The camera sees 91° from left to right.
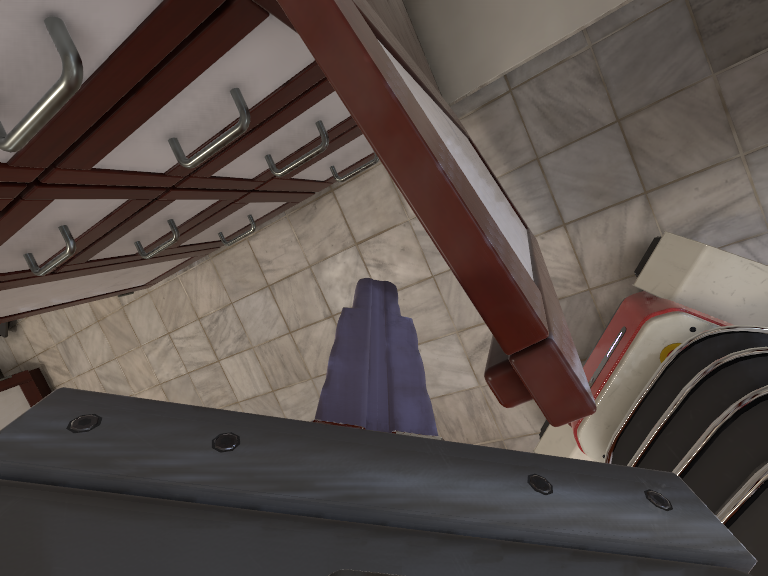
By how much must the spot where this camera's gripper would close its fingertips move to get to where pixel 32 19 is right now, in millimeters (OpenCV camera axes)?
(-201, -164, 13)

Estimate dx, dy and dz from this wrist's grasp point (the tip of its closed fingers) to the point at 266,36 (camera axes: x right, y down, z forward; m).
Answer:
(-0.094, -0.219, 0.110)

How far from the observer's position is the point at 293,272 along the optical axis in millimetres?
1041

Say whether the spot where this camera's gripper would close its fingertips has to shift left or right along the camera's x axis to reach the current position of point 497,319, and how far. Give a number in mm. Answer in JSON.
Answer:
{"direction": "right", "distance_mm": 52}

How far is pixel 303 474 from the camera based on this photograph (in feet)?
0.209

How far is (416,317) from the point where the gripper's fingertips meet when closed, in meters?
0.747

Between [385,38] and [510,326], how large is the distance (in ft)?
0.760

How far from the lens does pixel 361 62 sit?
0.149 meters

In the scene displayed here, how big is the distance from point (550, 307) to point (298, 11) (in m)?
0.187

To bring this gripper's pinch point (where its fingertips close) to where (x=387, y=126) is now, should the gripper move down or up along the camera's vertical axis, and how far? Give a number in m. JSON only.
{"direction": "up", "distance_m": 0.071}

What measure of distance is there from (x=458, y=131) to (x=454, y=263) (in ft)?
1.454

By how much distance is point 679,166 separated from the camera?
70.4 cm

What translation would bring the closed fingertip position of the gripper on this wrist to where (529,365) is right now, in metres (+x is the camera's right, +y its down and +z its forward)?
(0.064, 0.025, -0.055)

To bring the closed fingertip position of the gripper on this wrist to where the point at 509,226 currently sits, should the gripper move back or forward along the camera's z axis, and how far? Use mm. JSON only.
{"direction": "forward", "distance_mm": 146}

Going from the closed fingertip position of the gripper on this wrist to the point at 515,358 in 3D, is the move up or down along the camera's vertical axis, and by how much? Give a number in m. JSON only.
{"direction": "down", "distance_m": 0.022}

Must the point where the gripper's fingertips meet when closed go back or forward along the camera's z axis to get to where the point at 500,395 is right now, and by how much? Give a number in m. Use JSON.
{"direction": "back", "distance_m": 0.032}

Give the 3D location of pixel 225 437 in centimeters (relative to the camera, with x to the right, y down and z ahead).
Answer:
(-2.8, 2.7, 6.8)

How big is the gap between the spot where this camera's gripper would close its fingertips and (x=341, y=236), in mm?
779

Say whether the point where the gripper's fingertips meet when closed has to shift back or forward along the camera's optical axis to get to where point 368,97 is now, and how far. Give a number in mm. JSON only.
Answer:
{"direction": "back", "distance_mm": 57}

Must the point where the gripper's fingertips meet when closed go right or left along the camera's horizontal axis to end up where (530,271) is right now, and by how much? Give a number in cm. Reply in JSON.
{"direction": "right", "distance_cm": 11.4}
